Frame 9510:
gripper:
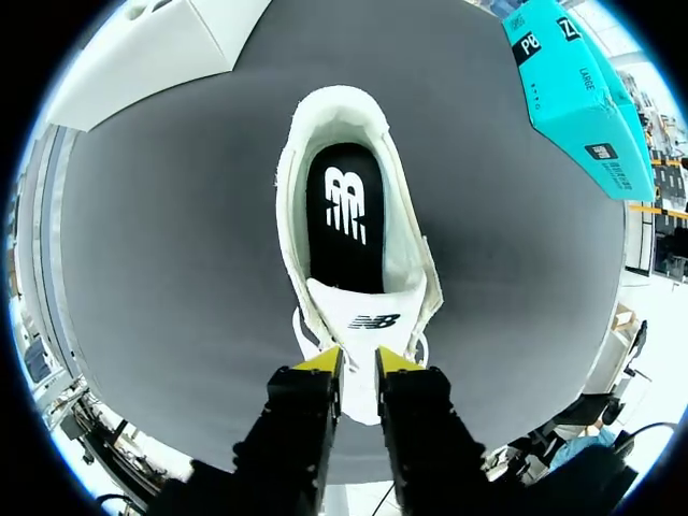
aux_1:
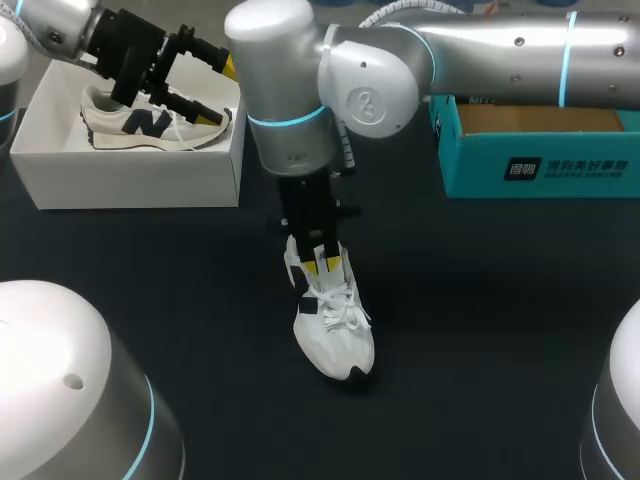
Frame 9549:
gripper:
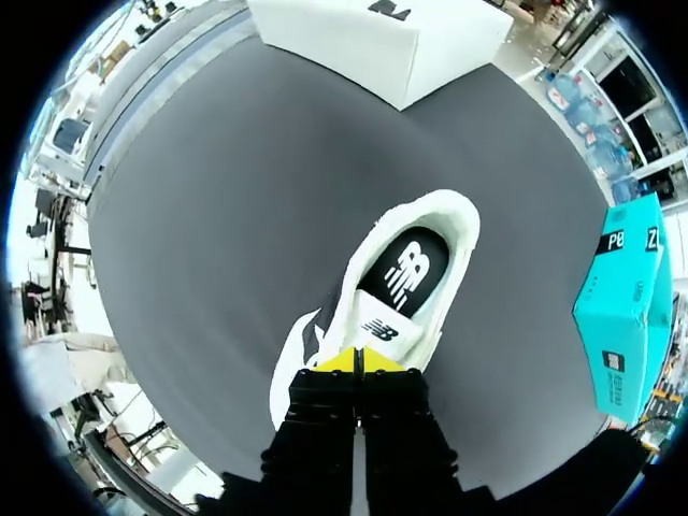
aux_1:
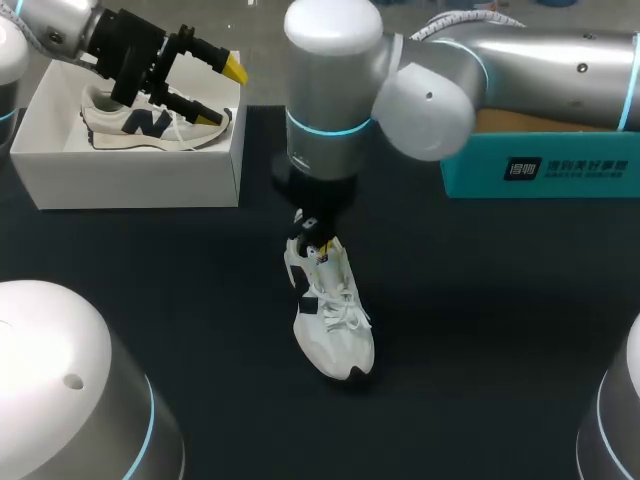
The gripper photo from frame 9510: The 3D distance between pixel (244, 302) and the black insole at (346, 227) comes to 0.128 m.
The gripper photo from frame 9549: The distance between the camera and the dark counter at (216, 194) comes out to 0.252 m.
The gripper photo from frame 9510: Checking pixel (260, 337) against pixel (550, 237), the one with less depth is pixel (260, 337).
